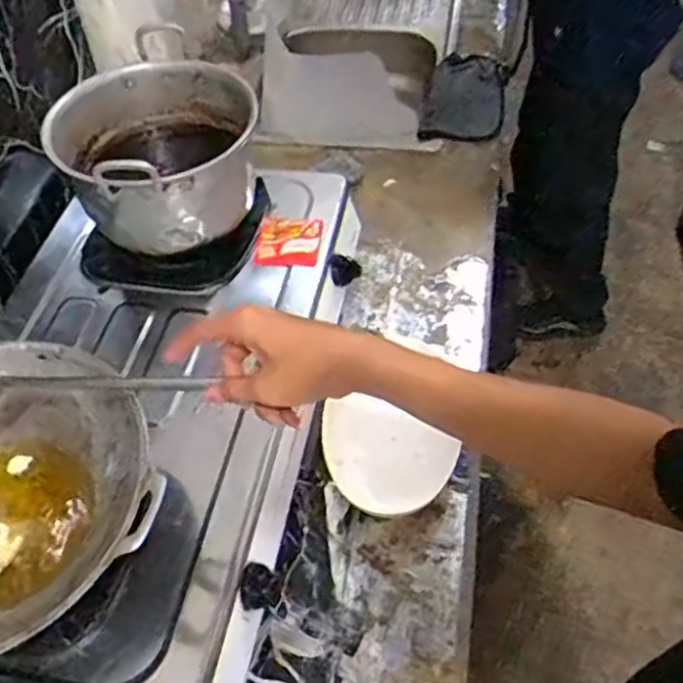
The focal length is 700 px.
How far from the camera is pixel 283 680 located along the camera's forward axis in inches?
26.55

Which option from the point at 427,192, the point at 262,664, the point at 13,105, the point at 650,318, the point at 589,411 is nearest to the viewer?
the point at 589,411

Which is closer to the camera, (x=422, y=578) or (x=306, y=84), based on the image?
(x=422, y=578)

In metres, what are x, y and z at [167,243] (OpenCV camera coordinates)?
(-0.200, -0.112, 0.805)

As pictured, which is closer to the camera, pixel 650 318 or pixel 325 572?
pixel 325 572

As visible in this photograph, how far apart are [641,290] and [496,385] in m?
1.44

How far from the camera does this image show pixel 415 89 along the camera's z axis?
124.2 cm

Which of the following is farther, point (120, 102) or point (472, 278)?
point (472, 278)

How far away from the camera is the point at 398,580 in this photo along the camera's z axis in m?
0.73

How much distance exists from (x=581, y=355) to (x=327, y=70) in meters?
0.94

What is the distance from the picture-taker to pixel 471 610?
2.317ft

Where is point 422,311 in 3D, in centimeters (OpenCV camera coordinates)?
(10.7, -4.0, 92.7)

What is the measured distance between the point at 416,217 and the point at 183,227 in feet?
1.34

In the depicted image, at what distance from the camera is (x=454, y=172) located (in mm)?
1091

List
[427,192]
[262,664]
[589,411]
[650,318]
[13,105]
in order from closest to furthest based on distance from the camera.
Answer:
[589,411], [262,664], [13,105], [427,192], [650,318]

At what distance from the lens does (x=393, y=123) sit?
4.051 ft

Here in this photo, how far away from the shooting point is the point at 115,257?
86.3 centimetres

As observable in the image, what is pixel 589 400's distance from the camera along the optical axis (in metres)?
0.47

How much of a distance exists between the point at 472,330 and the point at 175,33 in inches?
20.17

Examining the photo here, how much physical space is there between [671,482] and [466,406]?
0.457 feet

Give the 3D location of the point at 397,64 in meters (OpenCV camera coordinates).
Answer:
(0.103, -0.511, 1.299)

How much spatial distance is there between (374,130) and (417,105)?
0.09m

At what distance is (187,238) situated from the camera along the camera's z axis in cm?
79.9
